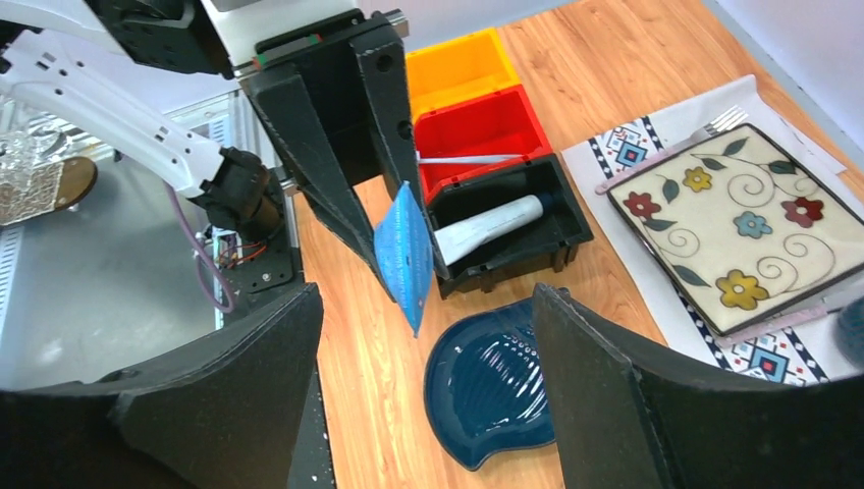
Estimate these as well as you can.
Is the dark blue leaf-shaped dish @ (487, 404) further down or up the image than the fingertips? down
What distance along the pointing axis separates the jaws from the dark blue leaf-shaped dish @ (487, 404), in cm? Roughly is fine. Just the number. 8
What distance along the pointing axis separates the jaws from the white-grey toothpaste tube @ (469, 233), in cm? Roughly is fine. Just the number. 26
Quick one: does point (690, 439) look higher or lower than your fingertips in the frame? lower
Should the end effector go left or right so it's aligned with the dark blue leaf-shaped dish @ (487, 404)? right
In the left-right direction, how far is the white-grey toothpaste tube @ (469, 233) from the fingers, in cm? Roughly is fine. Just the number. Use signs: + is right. +5
